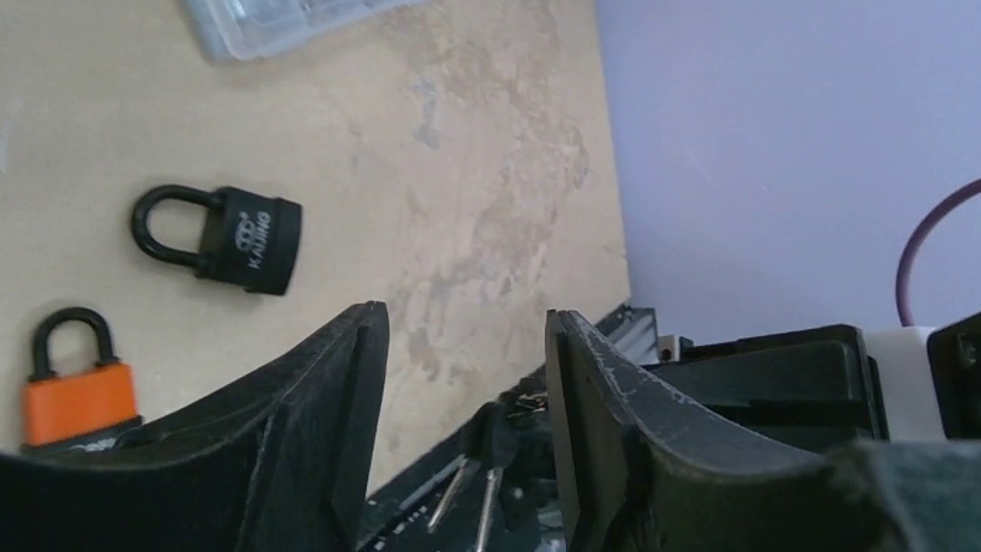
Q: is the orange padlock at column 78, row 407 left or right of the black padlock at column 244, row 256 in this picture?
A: Left.
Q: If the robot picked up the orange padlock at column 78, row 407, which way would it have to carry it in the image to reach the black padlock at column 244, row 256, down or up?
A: Up.
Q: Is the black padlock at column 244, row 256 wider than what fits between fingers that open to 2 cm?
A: Yes.
